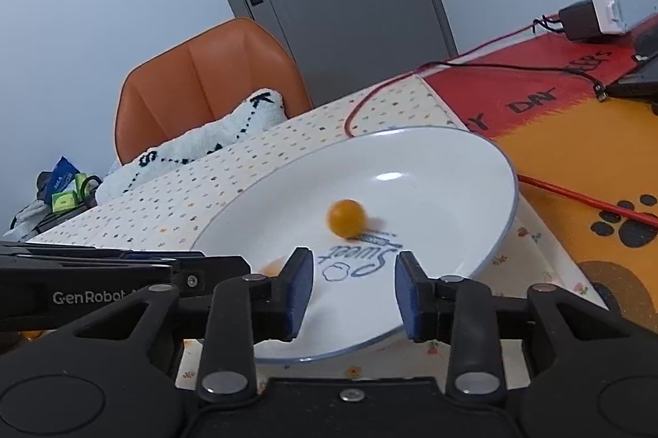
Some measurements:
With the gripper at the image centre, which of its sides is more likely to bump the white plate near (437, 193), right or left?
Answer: Right.
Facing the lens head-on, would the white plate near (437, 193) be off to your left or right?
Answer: Left.
